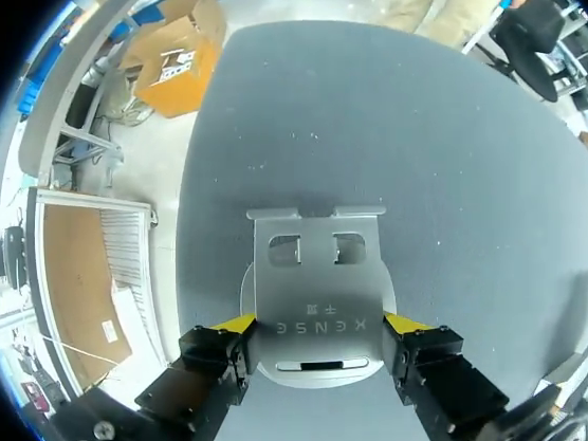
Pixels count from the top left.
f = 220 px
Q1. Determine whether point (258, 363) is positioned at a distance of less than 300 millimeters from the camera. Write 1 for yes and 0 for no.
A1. 1

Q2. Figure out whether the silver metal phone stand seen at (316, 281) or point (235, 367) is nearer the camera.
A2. point (235, 367)

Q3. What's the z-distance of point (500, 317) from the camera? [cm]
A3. 12.8 centimeters

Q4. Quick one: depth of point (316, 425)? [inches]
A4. 5.5 inches

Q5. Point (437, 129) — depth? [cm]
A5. 14.5 centimeters

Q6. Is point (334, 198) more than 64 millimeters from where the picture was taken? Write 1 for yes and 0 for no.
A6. 1

